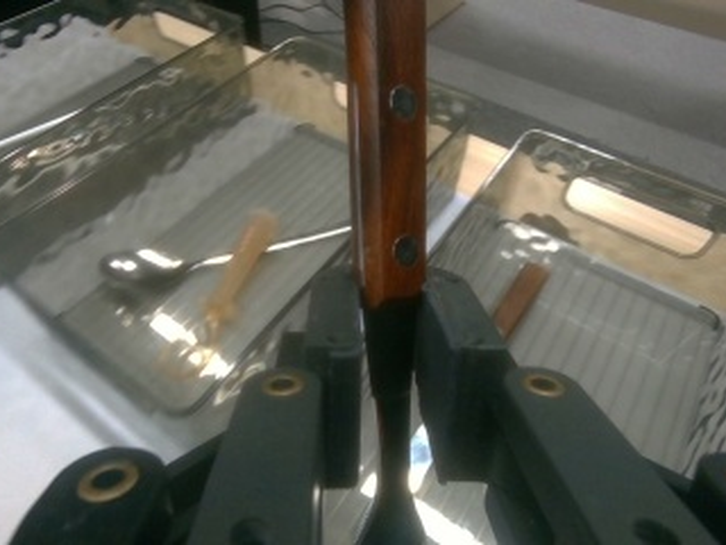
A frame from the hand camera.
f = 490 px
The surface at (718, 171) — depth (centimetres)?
It's roughly 145.4 centimetres from the lens.

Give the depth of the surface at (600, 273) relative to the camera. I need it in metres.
The surface at (600, 273) sits about 0.333 metres away.

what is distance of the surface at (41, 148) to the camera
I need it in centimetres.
The surface at (41, 148) sits about 29.0 centimetres away.

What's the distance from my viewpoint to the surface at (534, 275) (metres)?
0.322 metres.

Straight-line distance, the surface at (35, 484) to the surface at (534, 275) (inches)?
Somewhere around 12.0 inches.

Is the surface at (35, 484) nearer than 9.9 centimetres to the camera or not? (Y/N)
N

